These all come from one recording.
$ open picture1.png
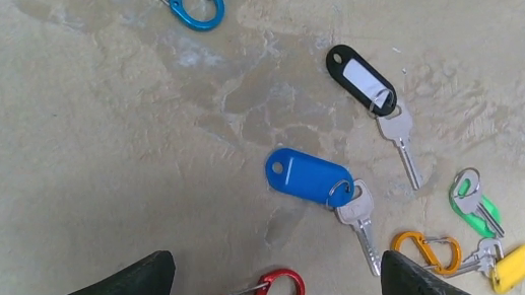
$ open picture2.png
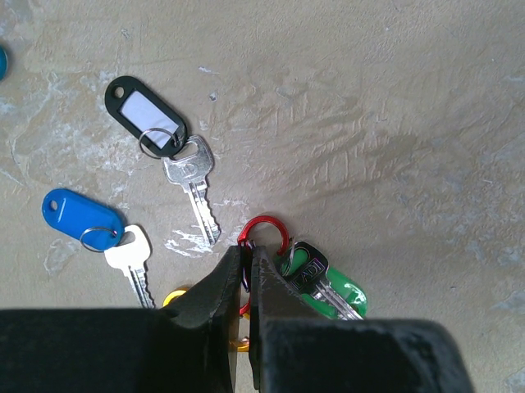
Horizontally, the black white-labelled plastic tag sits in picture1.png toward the right.
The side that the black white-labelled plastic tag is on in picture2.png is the left.
